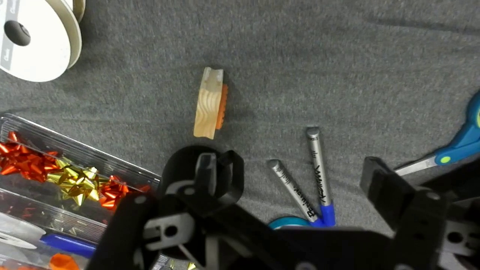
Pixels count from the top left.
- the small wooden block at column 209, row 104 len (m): 0.068
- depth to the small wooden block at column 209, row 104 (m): 0.245
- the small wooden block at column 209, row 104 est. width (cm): 2.7
